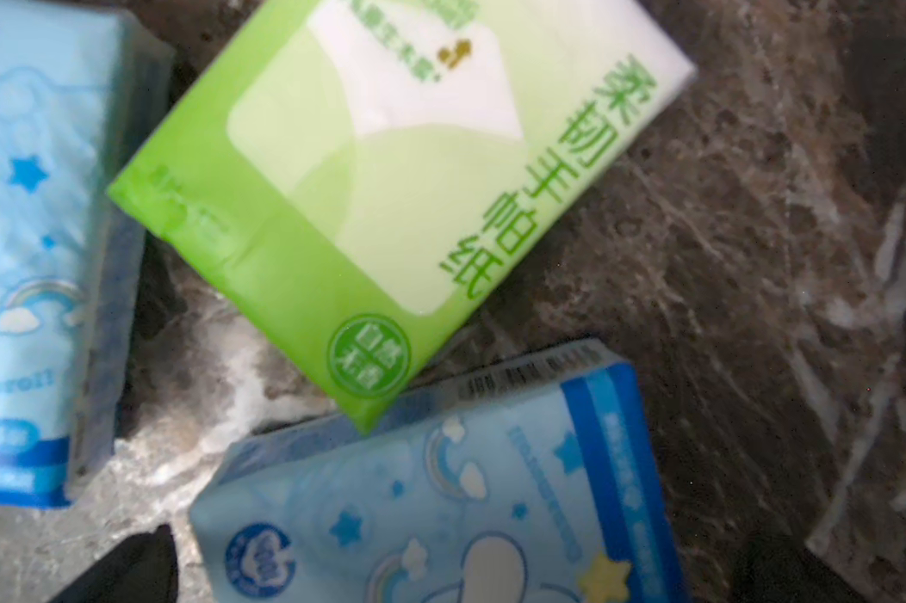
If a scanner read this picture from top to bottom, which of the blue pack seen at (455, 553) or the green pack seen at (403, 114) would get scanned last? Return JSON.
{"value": "the blue pack"}

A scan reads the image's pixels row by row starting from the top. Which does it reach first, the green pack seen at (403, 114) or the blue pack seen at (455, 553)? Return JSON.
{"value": "the green pack"}

